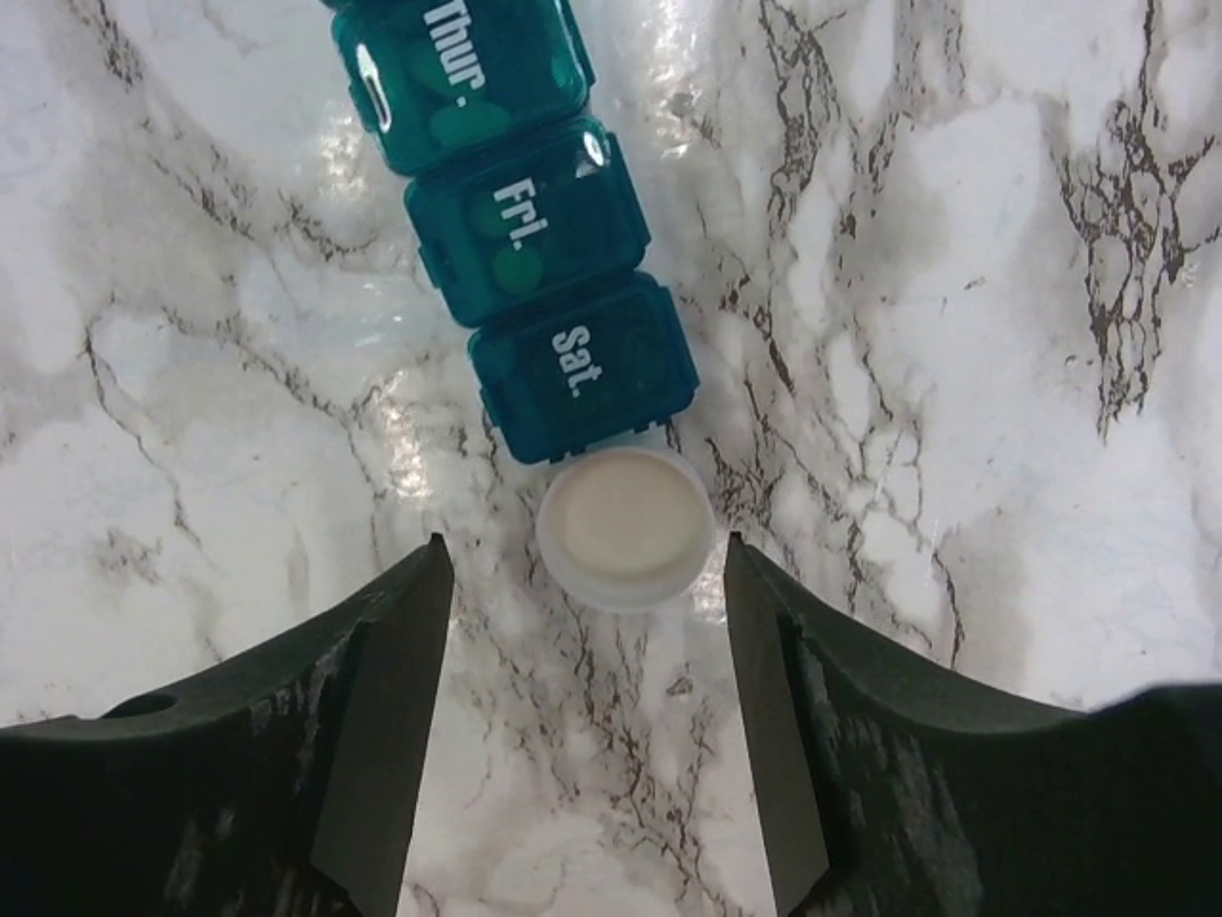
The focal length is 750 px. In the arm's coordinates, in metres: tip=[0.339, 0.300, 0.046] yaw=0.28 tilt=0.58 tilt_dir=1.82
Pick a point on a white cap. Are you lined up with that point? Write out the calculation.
White cap: pixel (625, 526)
Where the gripper would land: (588, 508)
Offset right in the picture ≈ 0.009 m
Offset up in the picture ≈ -0.005 m
Picture right, in the arm's axes = (cos(yaw), sin(yaw)) = (cos(0.28), sin(0.28)) = (0.961, 0.276)
Picture up, in the arm's axes = (-sin(yaw), cos(yaw)) = (-0.276, 0.961)
Move = offset right × picture right + offset up × picture up = 0.009 × (0.961, 0.276) + (-0.005) × (-0.276, 0.961) = (0.010, -0.002) m
Goal = tip + move = (0.339, 0.300) + (0.010, -0.002) = (0.349, 0.298) m
Length of the move = √(0.010² + (-0.002)²) = 0.010 m
Lined up (within 0.02 m)? 0.010 < 0.02, so yes
